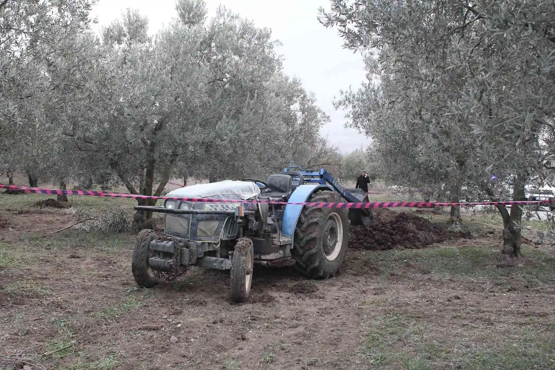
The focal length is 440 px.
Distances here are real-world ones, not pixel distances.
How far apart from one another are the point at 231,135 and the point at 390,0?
659 centimetres

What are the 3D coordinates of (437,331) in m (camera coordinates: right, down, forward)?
(1.68, 1.53, 4.58)

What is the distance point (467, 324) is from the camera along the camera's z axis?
478 centimetres

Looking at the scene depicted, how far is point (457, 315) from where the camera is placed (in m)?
5.09

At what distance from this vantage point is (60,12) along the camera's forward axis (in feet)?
24.8

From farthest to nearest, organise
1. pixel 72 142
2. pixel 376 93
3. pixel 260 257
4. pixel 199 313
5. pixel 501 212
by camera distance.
pixel 376 93 > pixel 72 142 > pixel 501 212 > pixel 260 257 > pixel 199 313

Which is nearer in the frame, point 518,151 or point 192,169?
point 518,151

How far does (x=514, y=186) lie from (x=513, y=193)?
89 cm

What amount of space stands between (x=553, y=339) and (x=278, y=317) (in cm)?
282

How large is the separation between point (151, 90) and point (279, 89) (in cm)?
1077

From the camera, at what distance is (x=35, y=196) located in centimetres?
2231

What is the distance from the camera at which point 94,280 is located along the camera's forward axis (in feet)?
21.7

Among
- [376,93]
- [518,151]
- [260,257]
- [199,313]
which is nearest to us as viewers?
[518,151]

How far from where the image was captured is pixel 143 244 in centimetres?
597

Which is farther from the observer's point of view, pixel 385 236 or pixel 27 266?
pixel 385 236

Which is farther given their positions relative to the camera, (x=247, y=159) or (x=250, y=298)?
(x=247, y=159)

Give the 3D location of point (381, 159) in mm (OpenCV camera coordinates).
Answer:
(2630, -634, 11039)

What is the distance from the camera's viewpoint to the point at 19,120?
18.6ft

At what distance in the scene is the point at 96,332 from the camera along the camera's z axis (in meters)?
4.55

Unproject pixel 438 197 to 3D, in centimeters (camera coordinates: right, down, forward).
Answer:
(344, 27, 937)

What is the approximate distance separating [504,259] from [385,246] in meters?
2.43

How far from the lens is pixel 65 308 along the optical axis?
5246 millimetres

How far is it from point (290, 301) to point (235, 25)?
33.2 ft
